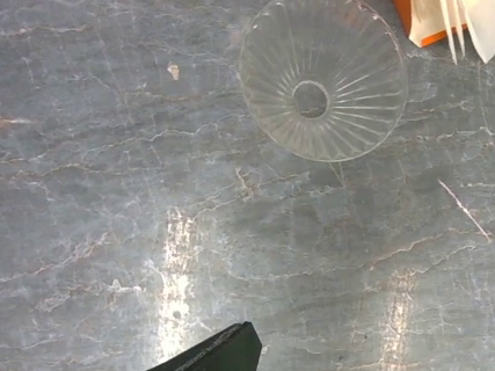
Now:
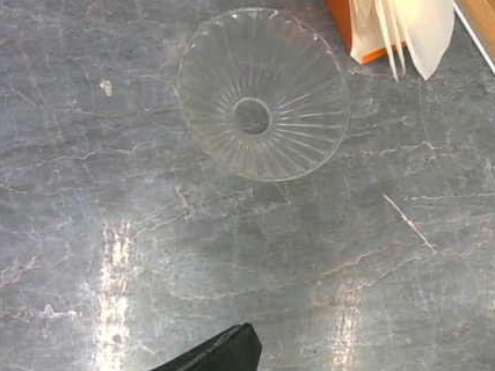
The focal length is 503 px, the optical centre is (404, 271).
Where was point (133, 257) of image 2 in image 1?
[194, 237]
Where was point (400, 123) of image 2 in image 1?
[458, 108]
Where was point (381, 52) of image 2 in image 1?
[441, 35]
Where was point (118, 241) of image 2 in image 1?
[181, 221]
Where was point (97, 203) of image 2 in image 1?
[163, 183]
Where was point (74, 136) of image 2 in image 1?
[143, 118]
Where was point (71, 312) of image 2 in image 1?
[136, 287]
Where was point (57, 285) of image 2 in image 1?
[124, 261]
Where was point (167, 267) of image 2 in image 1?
[225, 247]
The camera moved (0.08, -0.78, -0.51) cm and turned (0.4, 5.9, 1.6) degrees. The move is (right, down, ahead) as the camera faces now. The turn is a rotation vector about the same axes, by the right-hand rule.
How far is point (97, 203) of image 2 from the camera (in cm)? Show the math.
In image 1: (163, 183)
Lens distortion: small
Corrected for the turn = (163, 183) rotated by (-0.4, -5.9, -1.6) degrees = (94, 190)
Shift in y = 190 − 203 = -13 px
Pixels from centre = 190 − 271 = -81 px
Depth = (focal length × move down − pixels from centre × move ahead) / shift = (503 × (-0.78) − (-81) × (-0.51)) / (-13) = (-392.34 − 41.31) / (-13) = -433.65 / (-13) = 33.4 cm
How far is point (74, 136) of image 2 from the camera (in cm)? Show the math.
In image 1: (143, 118)
Lens distortion: small
Corrected for the turn = (143, 118) rotated by (-0.4, -5.9, -1.6) degrees = (69, 121)
Shift in y = 121 − 136 = -15 px
Pixels from centre = 121 − 271 = -150 px
Depth = (focal length × move down − pixels from centre × move ahead) / shift = (503 × (-0.78) − (-150) × (-0.51)) / (-15) = (-392.34 − 76.5) / (-15) = -468.84 / (-15) = 31.3 cm
